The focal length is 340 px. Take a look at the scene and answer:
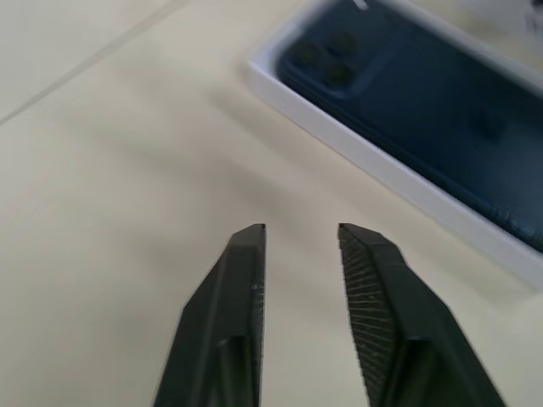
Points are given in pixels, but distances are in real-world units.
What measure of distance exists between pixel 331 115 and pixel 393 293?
0.100 metres

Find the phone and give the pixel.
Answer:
(441, 110)

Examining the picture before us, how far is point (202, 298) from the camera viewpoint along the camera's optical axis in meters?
0.065

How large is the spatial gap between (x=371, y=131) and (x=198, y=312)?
0.370 ft

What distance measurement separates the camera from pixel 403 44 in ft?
0.529

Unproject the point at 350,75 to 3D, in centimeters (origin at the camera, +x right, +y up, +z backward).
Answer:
(3.7, 6.0, -15.4)

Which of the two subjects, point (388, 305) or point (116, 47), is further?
point (116, 47)

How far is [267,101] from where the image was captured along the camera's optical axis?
0.164 metres

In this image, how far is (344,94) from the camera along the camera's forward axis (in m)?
0.150

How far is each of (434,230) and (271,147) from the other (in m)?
0.083

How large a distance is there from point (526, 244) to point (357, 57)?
108mm

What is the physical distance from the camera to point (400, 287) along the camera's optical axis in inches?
2.57

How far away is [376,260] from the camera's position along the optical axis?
71 millimetres

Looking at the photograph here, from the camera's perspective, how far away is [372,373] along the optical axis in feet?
0.225

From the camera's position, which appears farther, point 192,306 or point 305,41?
point 305,41

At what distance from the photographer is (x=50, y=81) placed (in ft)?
0.558

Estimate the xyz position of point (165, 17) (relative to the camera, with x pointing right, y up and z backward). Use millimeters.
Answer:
(-60, 106, -187)
